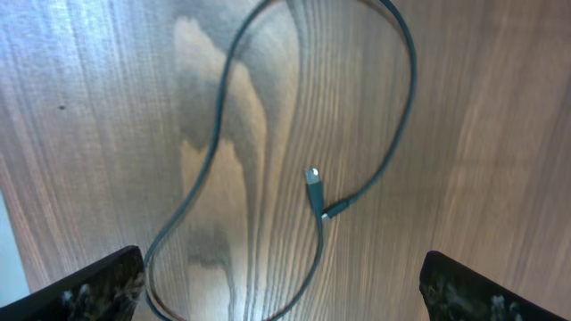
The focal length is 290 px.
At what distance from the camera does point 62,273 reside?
26.9 centimetres

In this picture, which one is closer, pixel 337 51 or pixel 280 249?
pixel 337 51

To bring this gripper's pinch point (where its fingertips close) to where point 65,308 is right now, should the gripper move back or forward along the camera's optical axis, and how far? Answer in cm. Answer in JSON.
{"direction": "back", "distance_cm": 3.3}

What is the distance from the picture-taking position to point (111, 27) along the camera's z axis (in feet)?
0.705

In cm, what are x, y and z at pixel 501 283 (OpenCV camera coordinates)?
(27.8, 15.7, 36.9)

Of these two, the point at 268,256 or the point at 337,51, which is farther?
the point at 268,256

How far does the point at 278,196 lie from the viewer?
0.280 metres

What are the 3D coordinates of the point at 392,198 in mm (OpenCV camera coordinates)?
(111, 39, 301)

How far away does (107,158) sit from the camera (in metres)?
0.244

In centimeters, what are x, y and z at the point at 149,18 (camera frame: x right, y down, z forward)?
(-10.3, -10.8, 21.7)

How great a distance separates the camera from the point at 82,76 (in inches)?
8.74

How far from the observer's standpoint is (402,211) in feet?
1.013

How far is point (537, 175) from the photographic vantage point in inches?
12.74

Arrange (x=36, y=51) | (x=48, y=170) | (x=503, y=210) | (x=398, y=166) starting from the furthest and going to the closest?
(x=503, y=210) > (x=398, y=166) > (x=48, y=170) > (x=36, y=51)

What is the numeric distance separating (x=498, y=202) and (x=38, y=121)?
45.6 centimetres

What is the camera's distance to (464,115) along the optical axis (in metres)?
0.285

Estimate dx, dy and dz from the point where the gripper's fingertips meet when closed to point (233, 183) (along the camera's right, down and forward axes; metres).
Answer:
(-0.048, -0.013, 0.173)

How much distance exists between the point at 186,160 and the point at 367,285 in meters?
0.244

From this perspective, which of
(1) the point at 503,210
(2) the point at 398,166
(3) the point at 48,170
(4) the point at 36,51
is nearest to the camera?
(4) the point at 36,51

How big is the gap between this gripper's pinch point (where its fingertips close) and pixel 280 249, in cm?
21.1

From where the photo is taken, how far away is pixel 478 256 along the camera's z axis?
34.7 centimetres

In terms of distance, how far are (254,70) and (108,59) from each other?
0.370ft

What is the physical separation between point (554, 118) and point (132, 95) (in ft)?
1.363

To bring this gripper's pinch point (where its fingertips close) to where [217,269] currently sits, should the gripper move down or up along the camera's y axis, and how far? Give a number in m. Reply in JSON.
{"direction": "down", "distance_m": 0.077}

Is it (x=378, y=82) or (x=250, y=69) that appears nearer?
(x=250, y=69)

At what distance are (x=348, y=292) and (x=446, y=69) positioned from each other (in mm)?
257

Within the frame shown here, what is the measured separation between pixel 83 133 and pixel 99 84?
0.043 meters
